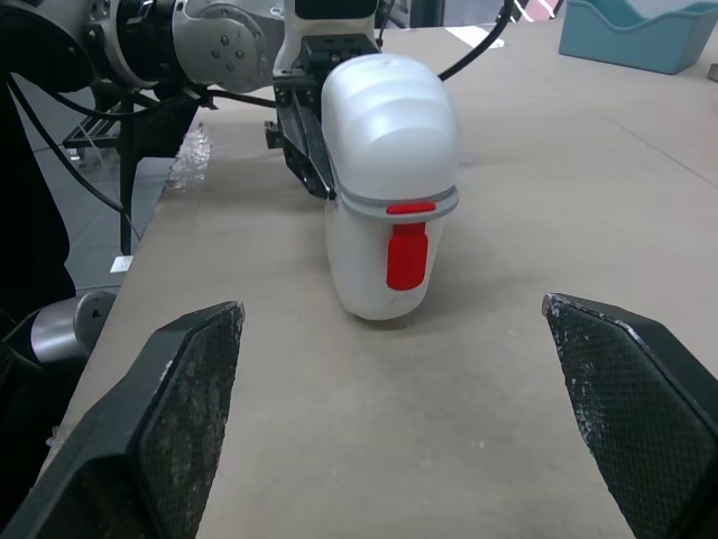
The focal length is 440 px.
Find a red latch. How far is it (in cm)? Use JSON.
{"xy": [410, 254], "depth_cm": 15.9}
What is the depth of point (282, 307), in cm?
21.0
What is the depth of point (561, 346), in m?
0.096
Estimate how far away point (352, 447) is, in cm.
15.3
